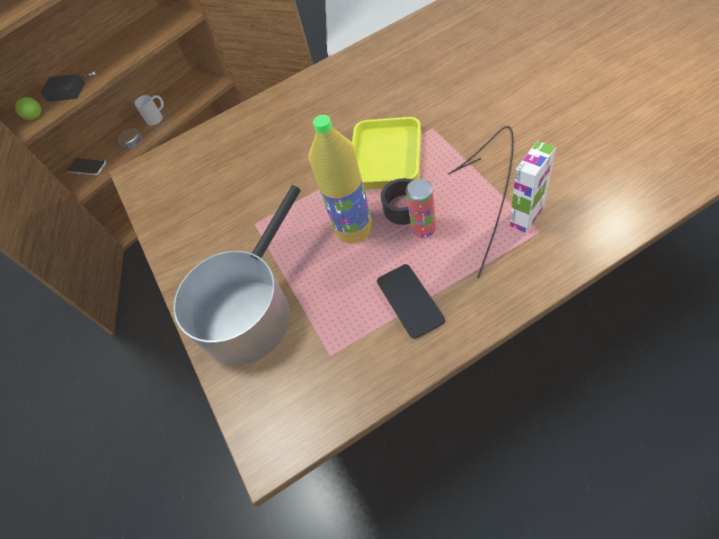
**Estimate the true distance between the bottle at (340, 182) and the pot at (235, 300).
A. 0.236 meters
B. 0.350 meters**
B. 0.350 meters

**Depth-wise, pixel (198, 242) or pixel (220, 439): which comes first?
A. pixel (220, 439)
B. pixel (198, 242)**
B. pixel (198, 242)

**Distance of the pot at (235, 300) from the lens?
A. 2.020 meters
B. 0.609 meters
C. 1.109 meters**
C. 1.109 meters

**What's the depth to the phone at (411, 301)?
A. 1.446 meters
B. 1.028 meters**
B. 1.028 meters

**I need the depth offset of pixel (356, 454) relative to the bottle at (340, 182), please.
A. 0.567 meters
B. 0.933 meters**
A. 0.567 meters

